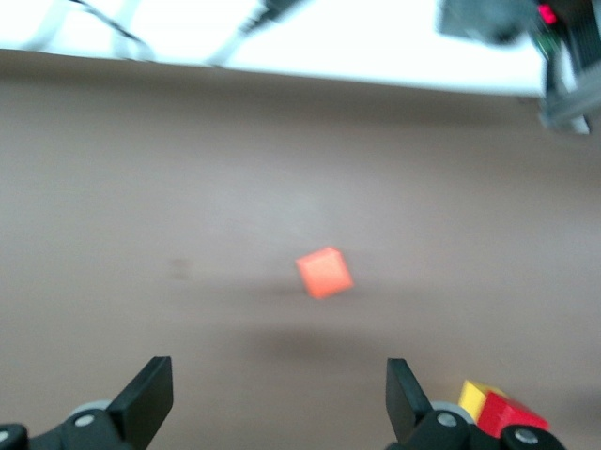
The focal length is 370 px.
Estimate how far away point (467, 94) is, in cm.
51.7
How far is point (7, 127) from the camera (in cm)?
49.7
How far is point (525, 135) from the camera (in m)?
0.52
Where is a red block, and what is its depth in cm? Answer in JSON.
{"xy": [501, 412], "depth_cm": 41.6}
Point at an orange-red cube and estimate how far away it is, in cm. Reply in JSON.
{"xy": [324, 271], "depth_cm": 45.5}
